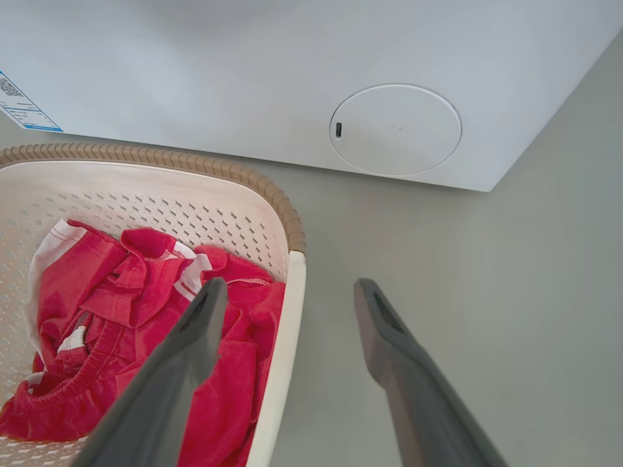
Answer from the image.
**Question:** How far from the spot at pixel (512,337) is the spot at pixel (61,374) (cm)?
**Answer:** distance from the spot at pixel (61,374) to the spot at pixel (512,337) is roughly 38.7cm

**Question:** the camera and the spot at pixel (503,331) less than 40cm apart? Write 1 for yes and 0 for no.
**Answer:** 1

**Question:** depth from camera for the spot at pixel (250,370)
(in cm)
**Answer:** Along the camera's viewing axis, the spot at pixel (250,370) is 22.7cm out.

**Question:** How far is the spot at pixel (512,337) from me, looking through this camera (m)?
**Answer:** The z-distance from the camera to the spot at pixel (512,337) is 0.286m.

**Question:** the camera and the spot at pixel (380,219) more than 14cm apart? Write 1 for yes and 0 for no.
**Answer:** 1

